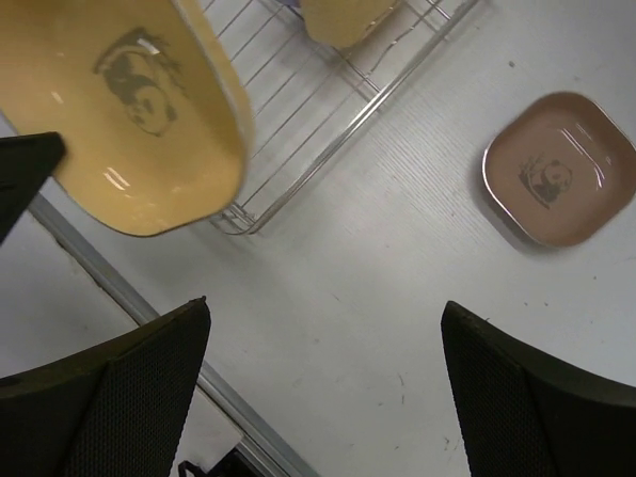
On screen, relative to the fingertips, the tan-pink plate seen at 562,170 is higher.
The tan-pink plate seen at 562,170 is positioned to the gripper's right.
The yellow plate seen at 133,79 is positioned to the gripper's left.
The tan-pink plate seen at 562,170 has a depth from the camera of 454mm.
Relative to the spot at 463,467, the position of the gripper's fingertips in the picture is higher.
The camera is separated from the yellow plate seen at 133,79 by 225mm.
